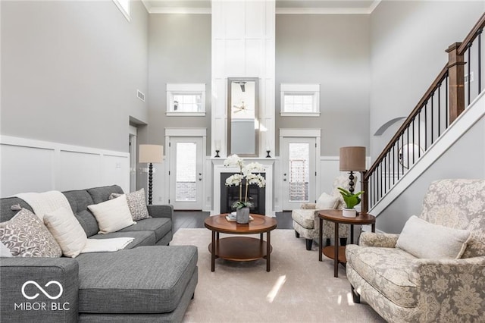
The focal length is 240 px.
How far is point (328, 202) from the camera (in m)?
3.526
